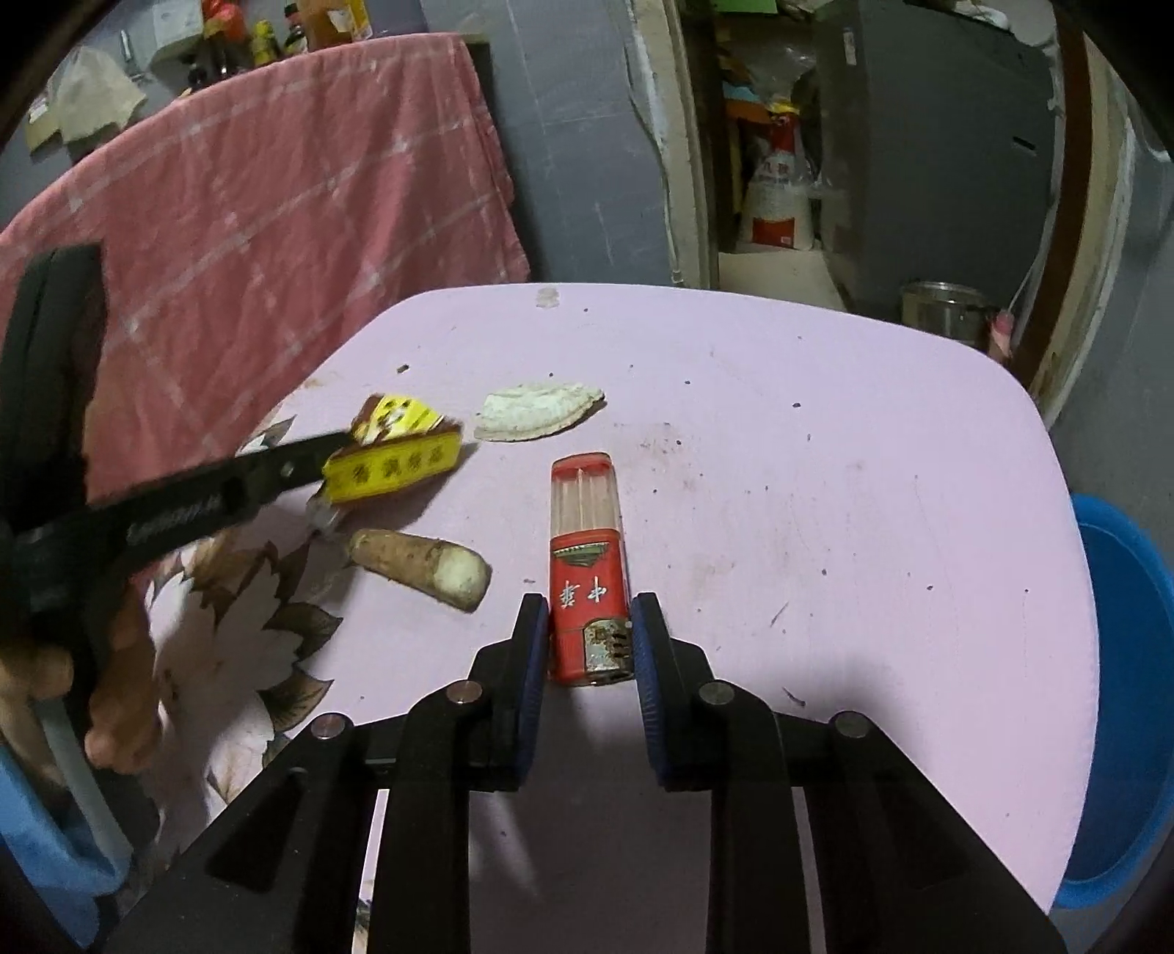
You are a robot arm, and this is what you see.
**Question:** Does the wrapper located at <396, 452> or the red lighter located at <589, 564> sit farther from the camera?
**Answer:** Probably the wrapper.

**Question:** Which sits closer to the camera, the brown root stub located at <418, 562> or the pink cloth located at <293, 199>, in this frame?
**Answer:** That would be the brown root stub.

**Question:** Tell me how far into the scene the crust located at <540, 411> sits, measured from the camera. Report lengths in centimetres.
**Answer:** Around 19.2 cm.

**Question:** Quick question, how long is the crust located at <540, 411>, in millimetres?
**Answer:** close to 60 mm

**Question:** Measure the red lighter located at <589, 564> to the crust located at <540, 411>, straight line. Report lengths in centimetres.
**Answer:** The distance is about 8.4 cm.

